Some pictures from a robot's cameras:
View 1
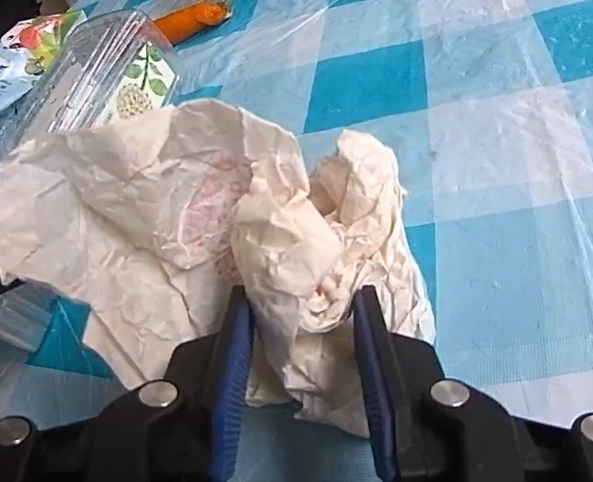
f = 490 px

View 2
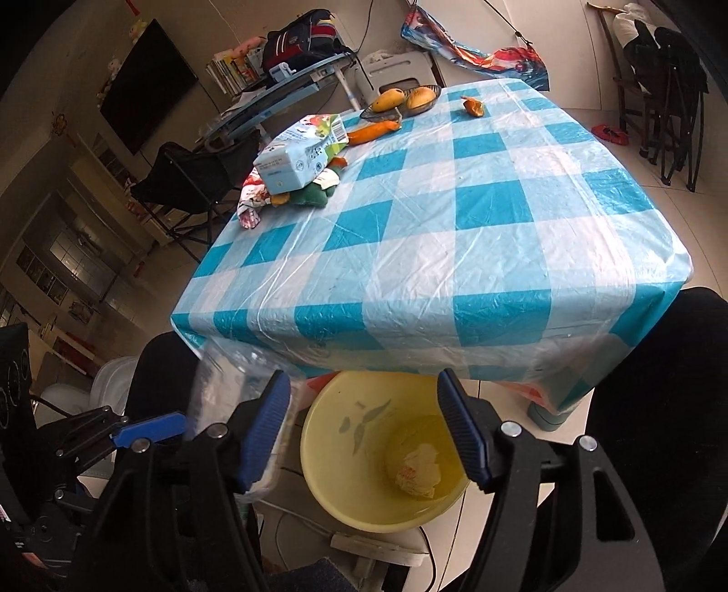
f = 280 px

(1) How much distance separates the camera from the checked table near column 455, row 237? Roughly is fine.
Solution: About 0.17 meters.
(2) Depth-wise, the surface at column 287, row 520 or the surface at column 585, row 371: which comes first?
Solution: The surface at column 585, row 371.
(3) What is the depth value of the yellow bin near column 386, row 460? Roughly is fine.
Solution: About 0.48 meters.
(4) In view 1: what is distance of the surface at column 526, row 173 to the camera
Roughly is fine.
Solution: About 0.15 meters.
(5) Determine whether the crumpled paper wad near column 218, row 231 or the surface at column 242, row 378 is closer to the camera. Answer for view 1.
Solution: The surface at column 242, row 378.
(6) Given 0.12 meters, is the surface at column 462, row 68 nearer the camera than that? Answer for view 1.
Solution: No.
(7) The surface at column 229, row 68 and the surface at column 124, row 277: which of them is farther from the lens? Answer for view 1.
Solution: The surface at column 229, row 68.
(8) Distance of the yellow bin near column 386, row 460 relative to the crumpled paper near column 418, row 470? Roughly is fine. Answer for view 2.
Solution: About 0.06 meters.
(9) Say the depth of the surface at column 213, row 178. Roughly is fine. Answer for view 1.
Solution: About 0.11 meters.
